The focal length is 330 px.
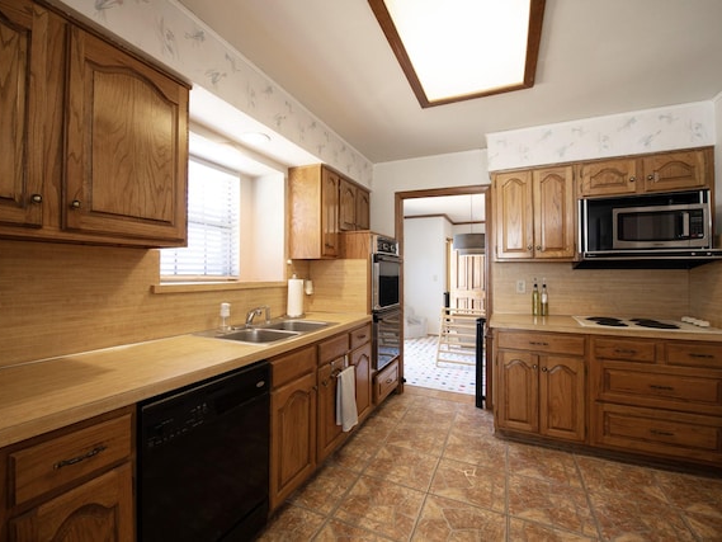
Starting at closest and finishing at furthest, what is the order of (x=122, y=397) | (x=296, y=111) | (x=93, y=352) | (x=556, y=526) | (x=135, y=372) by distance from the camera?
(x=122, y=397)
(x=135, y=372)
(x=93, y=352)
(x=556, y=526)
(x=296, y=111)

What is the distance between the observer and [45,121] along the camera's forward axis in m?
1.02

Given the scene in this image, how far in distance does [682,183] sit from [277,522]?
11.1ft

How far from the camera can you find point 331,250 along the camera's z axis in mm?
2794

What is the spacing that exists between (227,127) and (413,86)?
1.18 m

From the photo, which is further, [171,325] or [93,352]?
[171,325]

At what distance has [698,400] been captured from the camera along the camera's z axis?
2.14 metres

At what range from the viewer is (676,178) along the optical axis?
2448 mm

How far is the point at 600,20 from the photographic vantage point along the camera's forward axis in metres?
1.62

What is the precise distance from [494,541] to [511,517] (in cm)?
23

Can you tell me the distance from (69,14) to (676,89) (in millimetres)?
3299

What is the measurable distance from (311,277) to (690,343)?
271cm

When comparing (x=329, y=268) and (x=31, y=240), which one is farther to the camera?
(x=329, y=268)

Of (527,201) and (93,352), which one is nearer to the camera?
(93,352)

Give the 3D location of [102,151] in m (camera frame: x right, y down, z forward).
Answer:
(-0.97, -0.45, 1.18)

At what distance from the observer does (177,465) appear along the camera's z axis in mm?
1115

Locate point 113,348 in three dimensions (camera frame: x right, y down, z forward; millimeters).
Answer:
(-1166, 362, 1496)

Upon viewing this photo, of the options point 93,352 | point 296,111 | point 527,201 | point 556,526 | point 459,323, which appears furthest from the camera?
point 459,323

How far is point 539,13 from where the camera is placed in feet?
5.01

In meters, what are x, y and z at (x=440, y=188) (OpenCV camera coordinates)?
(0.80, -0.84, 3.37)

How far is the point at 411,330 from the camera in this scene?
6.33m

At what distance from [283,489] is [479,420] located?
1.86 metres

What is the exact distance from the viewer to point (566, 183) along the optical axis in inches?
106
